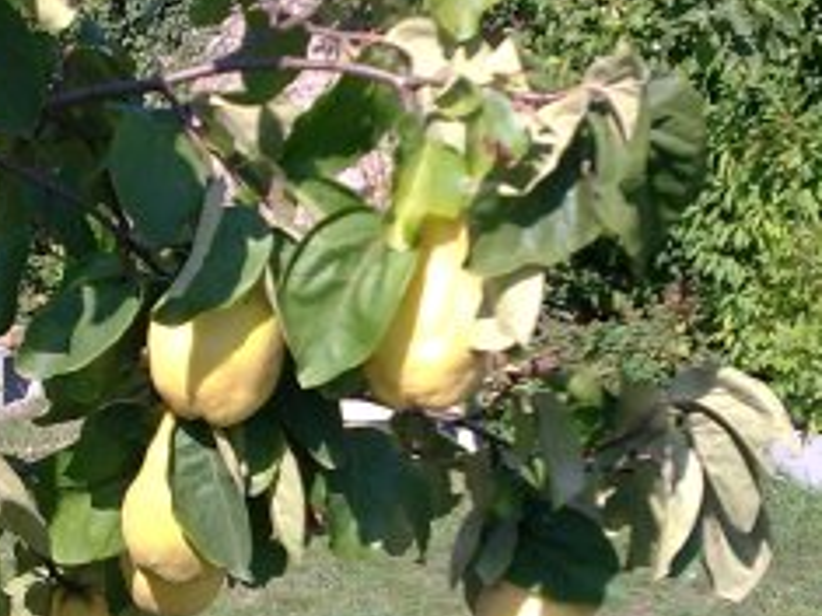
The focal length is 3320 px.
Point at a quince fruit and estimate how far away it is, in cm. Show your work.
Location: (431, 330)
Edges: (414, 407), (456, 222)
Span in the image = √((456 - 414)² + (407 - 222)²) = 190 px
Real span ≈ 8.3 cm
Depth = focal length × real span / span in the image = 3320 × 8.3 / 190 = 145.0 cm
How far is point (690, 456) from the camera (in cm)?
149.4
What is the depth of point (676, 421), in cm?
150.0
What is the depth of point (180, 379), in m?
1.46
